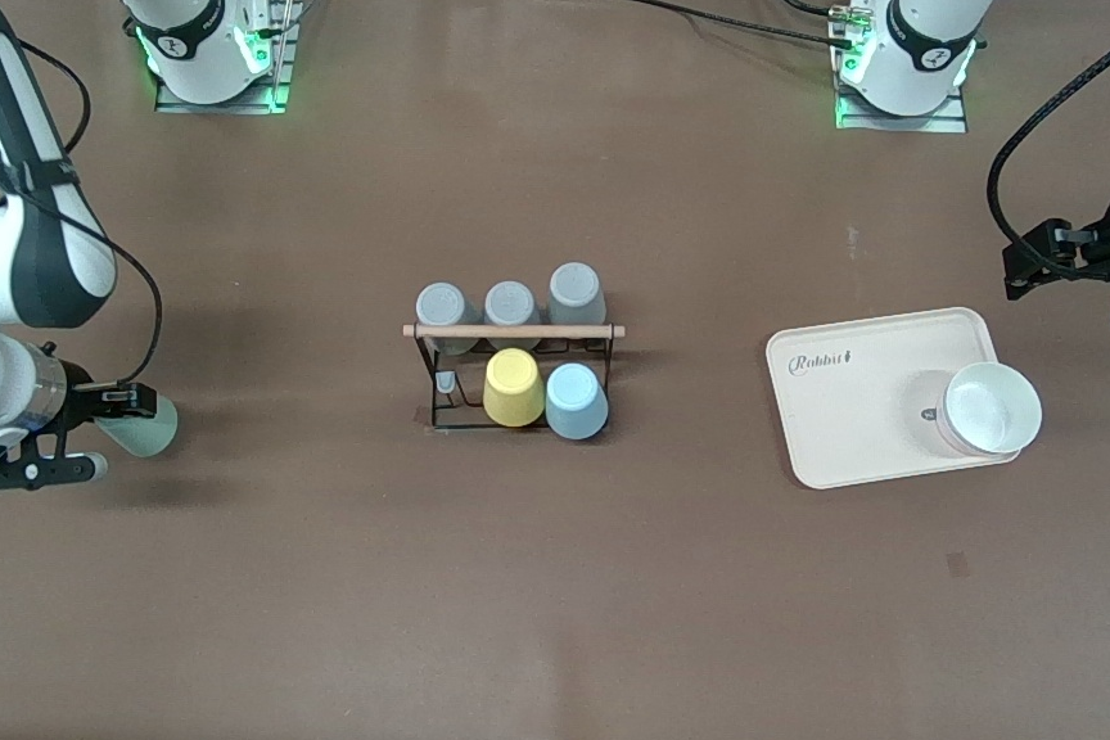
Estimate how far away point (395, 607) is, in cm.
102.9
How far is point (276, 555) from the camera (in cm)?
105.2
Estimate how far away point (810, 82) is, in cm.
128.3
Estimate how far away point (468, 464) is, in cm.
109.1
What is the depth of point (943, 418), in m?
1.09
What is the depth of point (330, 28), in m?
1.32
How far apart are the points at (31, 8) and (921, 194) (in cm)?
140.3
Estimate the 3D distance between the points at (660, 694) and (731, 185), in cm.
71.6
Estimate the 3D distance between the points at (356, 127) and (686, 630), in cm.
86.2
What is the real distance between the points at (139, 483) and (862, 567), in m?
0.93
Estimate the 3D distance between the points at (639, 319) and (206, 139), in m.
0.70
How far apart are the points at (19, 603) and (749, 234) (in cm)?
107.0
